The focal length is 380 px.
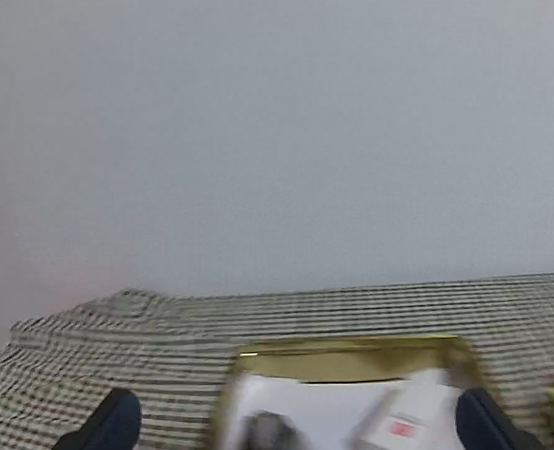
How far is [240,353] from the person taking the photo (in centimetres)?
32.2

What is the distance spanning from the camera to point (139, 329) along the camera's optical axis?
1.470 ft

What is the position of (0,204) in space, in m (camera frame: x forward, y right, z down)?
(0.515, -0.462, -0.053)

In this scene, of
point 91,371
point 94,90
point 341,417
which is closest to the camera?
point 341,417

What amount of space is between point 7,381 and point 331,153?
491 mm

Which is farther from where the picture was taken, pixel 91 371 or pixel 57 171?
pixel 57 171

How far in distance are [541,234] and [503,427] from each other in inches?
19.99

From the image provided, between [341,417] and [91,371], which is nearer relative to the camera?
[341,417]

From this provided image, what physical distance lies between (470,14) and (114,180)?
0.513 m

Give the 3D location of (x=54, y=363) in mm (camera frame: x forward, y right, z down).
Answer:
(386, -276, 158)

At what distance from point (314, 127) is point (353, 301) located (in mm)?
225

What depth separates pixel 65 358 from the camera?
39.7 centimetres

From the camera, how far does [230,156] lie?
472mm

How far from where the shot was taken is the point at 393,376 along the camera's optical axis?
29.1 cm

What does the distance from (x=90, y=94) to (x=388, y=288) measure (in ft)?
1.606

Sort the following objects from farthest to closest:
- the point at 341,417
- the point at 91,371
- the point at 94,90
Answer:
the point at 94,90 > the point at 91,371 > the point at 341,417

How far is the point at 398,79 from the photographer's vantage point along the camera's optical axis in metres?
0.421

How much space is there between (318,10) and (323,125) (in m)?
0.145

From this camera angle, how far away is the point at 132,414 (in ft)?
0.304

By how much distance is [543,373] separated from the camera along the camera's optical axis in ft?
0.926

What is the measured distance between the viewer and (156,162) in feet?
1.579

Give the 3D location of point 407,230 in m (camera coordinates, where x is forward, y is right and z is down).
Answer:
(0.479, 0.170, 0.004)

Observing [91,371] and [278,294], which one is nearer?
[91,371]
